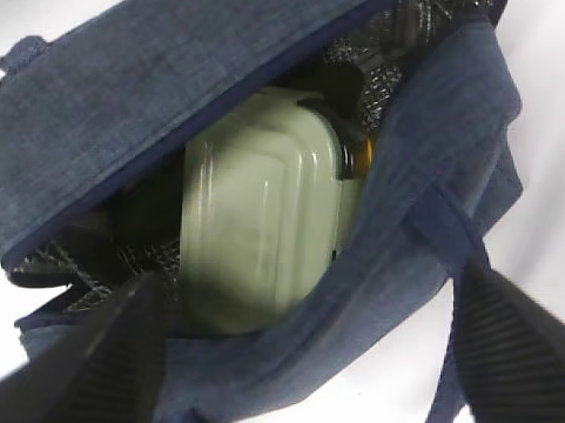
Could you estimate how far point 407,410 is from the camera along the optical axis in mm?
337

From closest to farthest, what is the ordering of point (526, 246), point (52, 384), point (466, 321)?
point (52, 384)
point (466, 321)
point (526, 246)

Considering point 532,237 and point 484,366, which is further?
point 532,237

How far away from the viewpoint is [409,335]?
1.135 ft

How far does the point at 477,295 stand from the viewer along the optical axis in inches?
4.17

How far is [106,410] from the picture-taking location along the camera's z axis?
0.093 meters

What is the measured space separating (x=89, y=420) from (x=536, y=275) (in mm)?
307

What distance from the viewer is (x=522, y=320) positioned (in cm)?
9.3

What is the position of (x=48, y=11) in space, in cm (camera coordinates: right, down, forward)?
(-17.6, -15.1, 44.2)

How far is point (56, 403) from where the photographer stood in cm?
7.6

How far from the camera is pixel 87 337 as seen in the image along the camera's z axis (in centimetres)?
9.2

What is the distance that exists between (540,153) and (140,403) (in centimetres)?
31.4

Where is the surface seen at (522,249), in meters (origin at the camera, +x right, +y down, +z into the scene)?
(0.144, 0.023, 0.341)

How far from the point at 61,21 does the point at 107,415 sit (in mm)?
411

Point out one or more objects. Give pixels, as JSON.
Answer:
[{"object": "pale green lunch box", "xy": [261, 208]}, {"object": "pear", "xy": [364, 155]}]

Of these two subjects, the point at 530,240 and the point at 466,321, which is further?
the point at 530,240

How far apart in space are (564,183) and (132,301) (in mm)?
313

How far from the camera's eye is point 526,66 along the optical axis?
364 millimetres
